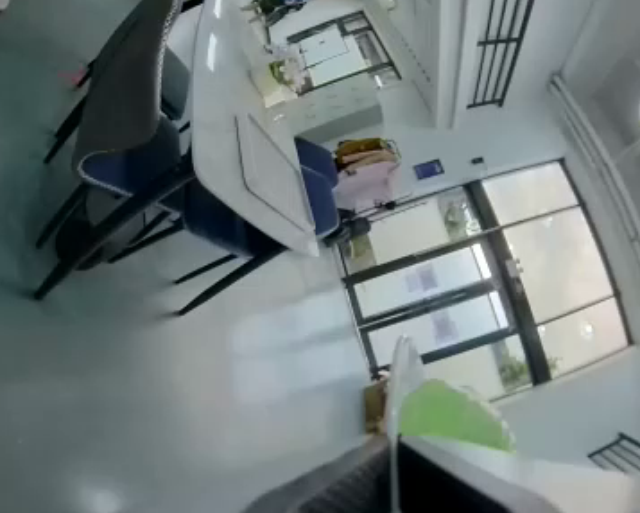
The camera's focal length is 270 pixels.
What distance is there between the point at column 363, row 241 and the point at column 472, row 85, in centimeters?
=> 319.8 centimeters
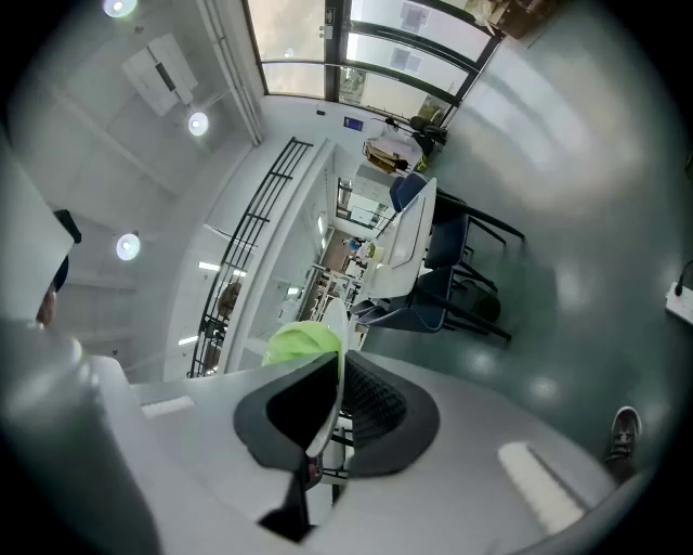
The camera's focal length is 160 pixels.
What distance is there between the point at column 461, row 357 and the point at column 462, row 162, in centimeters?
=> 245.9 centimeters
